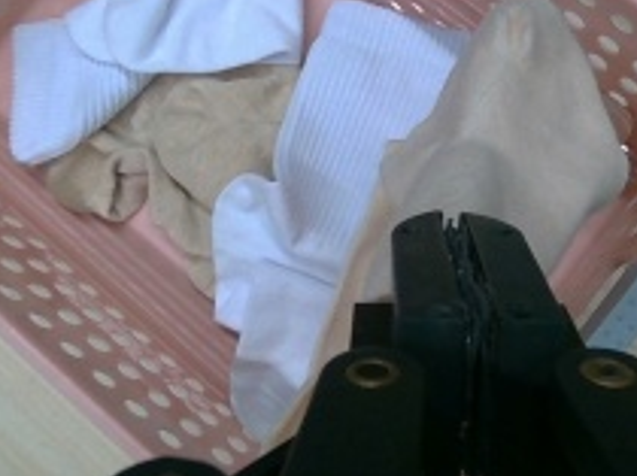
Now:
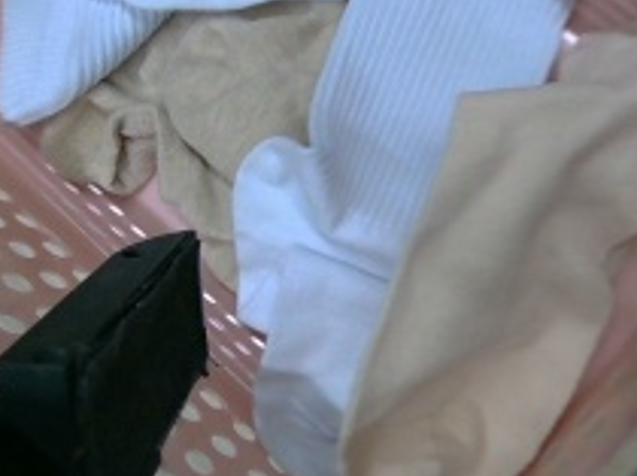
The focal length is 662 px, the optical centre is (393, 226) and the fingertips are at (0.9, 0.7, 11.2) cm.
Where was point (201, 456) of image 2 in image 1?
[192, 423]
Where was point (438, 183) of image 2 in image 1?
[373, 208]
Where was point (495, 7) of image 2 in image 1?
[418, 71]
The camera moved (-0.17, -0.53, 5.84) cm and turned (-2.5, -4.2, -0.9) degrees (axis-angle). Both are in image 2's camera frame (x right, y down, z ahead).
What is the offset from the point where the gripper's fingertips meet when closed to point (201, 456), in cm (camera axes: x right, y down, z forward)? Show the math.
Match in image 1: (192, 423)
Lens distortion: small
With the camera's turn undone = (192, 423) rotated by (2.5, 4.2, 0.9) degrees = (243, 386)
Parallax in y = 386 − 456 = -70 px
Pixels from centre = 386 − 226 = 160 px
Depth = (focal length × move down − pixels from centre × move ahead) / parallax = (662 × (-0.53) − 160 × 5.84) / (-70) = (-350.86 − 934.4) / (-70) = -1285.26 / (-70) = 18.4 cm
Right of the camera = (x − centre x) × depth / focal length = (201 − 393) × 18.4 / 662 = -5.3 cm
Down from the camera = (y − centre y) × depth / focal length = (456 − 226) × 18.4 / 662 = 6.4 cm
From the fingertips = (right, down, depth) − fingertips = (-5.3, 6.4, 18.4) − (0.9, 0.7, 11.2) = (-6.2, 5.7, 7.2) cm
Between the fingers? no
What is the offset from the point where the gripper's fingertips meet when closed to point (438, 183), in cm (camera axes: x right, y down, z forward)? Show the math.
Match in image 1: (373, 208)
Lens distortion: small
With the camera's turn undone = (373, 208) rotated by (2.5, 4.2, 0.9) degrees = (422, 179)
Parallax in x = 422 − 438 = -16 px
Pixels from centre = 422 − 393 = 29 px
Depth = (focal length × move right − pixels from centre × move ahead) / parallax = (662 × (-0.17) − 29 × 5.84) / (-16) = (-112.54 − 169.36) / (-16) = -281.9 / (-16) = 17.6 cm
Right of the camera = (x − centre x) × depth / focal length = (438 − 393) × 17.6 / 662 = 1.2 cm
Down from the camera = (y − centre y) × depth / focal length = (183 − 226) × 17.6 / 662 = -1.1 cm
From the fingertips = (right, down, depth) − fingertips = (1.2, -1.1, 17.6) − (0.9, 0.7, 11.2) = (0.3, -1.8, 6.4) cm
Between the fingers? no
